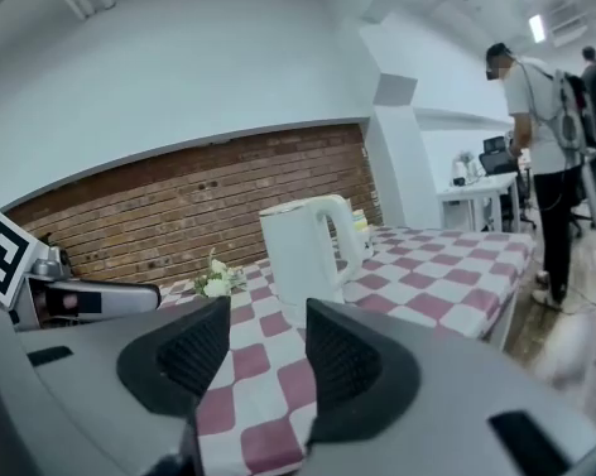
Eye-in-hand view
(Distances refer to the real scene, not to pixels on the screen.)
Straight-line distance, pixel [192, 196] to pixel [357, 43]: 142.2 centimeters.
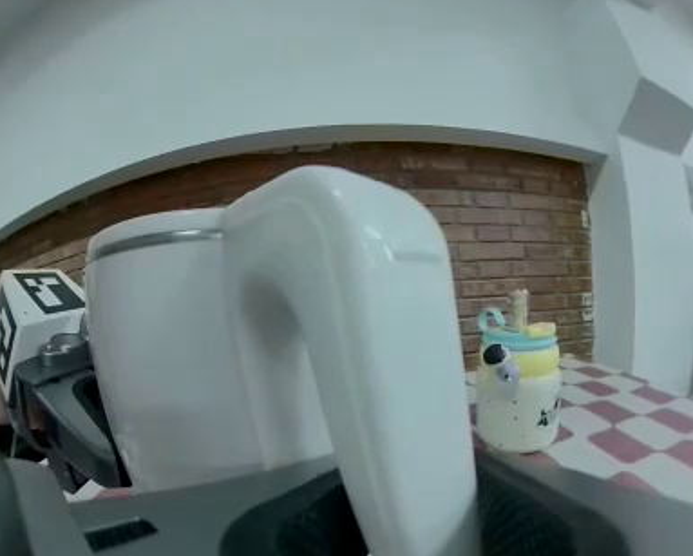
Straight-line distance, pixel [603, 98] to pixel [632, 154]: 22.5 centimeters.
